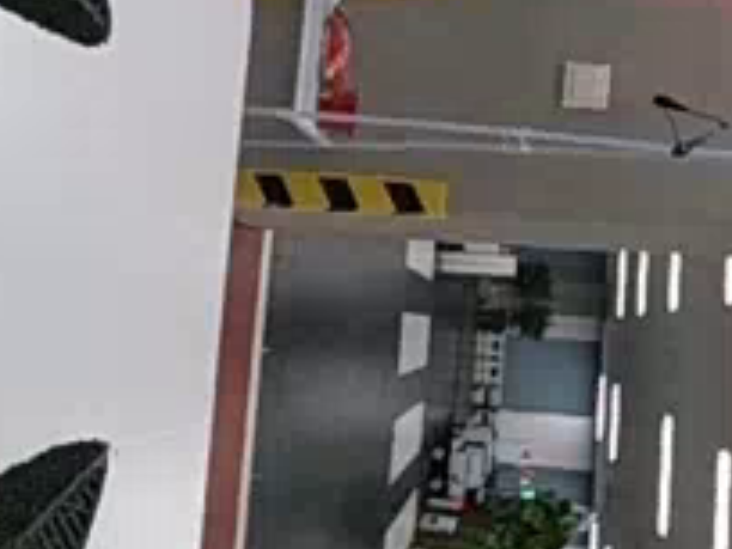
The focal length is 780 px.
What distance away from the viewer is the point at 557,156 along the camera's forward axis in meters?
2.059

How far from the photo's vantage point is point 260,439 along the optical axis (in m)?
3.440

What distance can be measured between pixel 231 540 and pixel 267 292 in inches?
39.31

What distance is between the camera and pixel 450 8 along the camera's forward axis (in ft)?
7.065

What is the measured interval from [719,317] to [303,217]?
17.007ft

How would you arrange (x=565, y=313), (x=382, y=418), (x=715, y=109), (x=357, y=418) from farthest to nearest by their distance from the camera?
(x=565, y=313) → (x=382, y=418) → (x=357, y=418) → (x=715, y=109)

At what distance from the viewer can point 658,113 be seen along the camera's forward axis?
6.590 feet

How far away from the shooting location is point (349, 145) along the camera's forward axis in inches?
81.77

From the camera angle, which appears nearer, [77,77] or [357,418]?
[77,77]

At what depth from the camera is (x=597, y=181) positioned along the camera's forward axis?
203.5cm

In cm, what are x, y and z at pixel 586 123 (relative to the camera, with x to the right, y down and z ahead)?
(59.8, -40.8, 205.0)

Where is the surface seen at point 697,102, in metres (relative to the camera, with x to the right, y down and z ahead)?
(0.884, -0.459, 1.989)

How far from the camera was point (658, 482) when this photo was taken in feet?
27.760

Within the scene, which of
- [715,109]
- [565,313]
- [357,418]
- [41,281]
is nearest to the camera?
[41,281]

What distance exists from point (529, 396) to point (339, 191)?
457.80 inches

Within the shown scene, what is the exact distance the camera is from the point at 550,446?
13.035m

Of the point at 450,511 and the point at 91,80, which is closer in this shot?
the point at 91,80

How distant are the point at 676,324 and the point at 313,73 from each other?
7296mm

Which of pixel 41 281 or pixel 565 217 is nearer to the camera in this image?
pixel 41 281

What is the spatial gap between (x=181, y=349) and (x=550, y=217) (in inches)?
65.94

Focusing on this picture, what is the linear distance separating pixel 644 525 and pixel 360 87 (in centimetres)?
832.8

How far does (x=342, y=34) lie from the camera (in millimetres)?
1977

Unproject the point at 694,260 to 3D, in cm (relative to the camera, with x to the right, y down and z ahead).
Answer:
(325.0, -14.3, 746.4)
